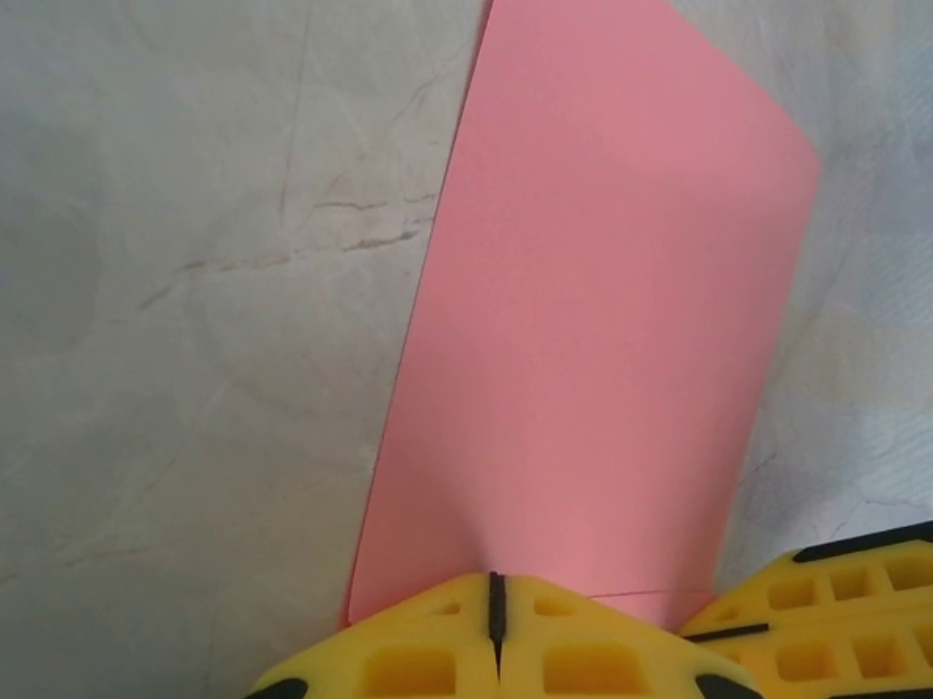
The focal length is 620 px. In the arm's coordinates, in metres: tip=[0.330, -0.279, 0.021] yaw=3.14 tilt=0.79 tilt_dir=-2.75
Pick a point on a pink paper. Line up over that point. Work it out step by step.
Pink paper: at (624, 207)
Where the gripper would land: (482, 602)
Gap right in the image ≈ 0.031 m
Gap up in the image ≈ 0.061 m
Image right, in the arm's axes = (cos(yaw), sin(yaw)) = (cos(3.14), sin(3.14)) = (-1.000, 0.002)
Image up, in the arm's axes = (-sin(yaw), cos(yaw)) = (-0.002, -1.000)
Move = gap right * image right + gap up * image up = 0.031 * (-1.000, 0.002) + 0.061 * (-0.002, -1.000) = (-0.031, -0.061) m
Goal = tip + move = (0.330, -0.279) + (-0.031, -0.061) = (0.299, -0.340) m
Length of the move = sqrt((-0.031)^2 + (-0.061)^2) = 0.068 m
Lined up to begin with (within 0.02 m)? 0.068 >= 0.02, so no
